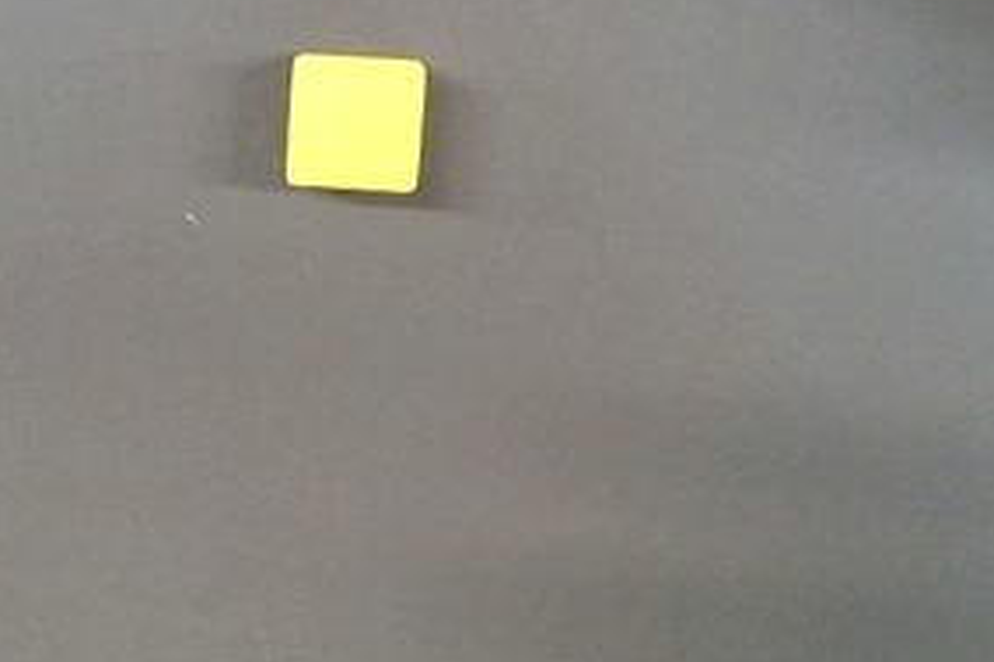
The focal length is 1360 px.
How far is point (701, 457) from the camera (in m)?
0.58
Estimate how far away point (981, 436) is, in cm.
57.1
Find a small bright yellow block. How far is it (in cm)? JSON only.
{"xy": [351, 110], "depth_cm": 51.8}
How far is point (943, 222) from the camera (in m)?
0.56
